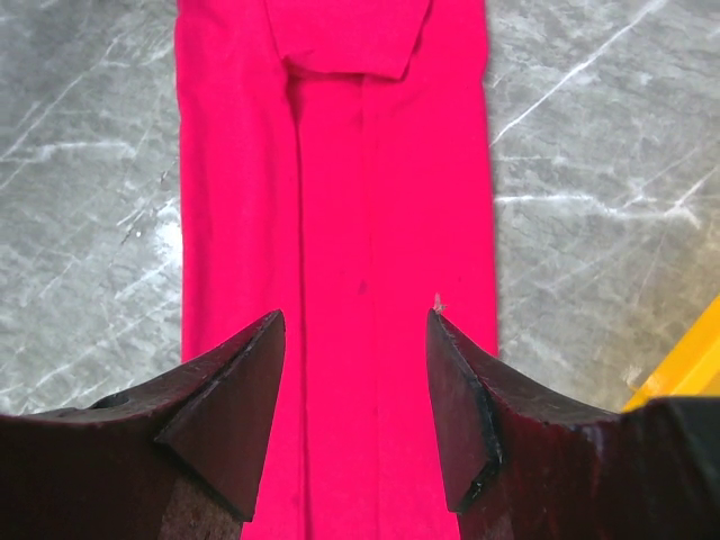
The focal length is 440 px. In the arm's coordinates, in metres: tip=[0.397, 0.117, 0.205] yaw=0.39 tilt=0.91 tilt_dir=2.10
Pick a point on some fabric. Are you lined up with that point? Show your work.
Fabric: pixel (335, 163)
Going straight down, the gripper lands at: (408, 298)
Gap right in the image ~ -0.054 m
Gap up in the image ~ 0.101 m
Image right, in the arm's axes = (cos(yaw), sin(yaw)) = (cos(0.39), sin(0.39)) = (0.925, 0.380)
Image up, in the arm's axes = (-sin(yaw), cos(yaw)) = (-0.380, 0.925)
Move = gap right * image right + gap up * image up = -0.054 * (0.925, 0.380) + 0.101 * (-0.380, 0.925) = (-0.088, 0.073) m
Target = tip + move = (0.397, 0.117) + (-0.088, 0.073) = (0.309, 0.190) m
Length of the move = sqrt((-0.088)**2 + 0.073**2) = 0.114 m
Lined up (within 0.02 m)? 0.114 >= 0.02, so no
